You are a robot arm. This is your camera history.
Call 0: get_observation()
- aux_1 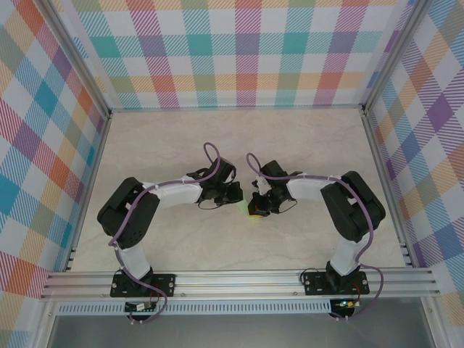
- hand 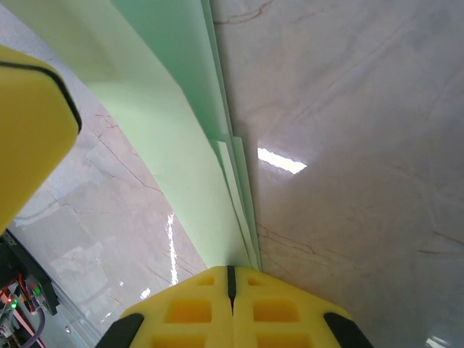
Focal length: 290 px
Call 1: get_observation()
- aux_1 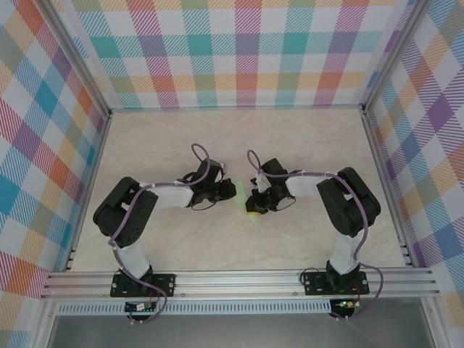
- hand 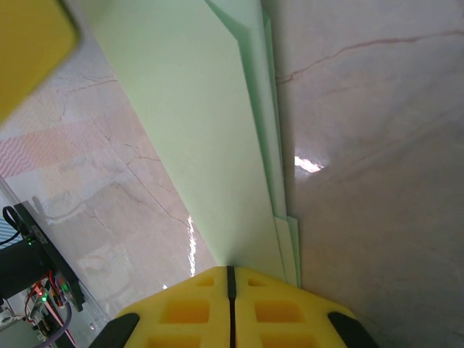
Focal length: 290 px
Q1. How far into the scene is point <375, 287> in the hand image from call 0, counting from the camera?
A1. Depth: 6.4 cm.

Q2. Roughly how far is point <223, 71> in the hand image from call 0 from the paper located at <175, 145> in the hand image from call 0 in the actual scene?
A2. 2.7 cm

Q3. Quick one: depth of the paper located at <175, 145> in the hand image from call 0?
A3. Looks like 8.3 cm.

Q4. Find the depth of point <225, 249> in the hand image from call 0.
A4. Point <225, 249> in the hand image from call 0 sits about 8.7 cm away.

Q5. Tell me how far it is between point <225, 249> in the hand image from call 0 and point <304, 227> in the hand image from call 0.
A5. approx 2.8 cm

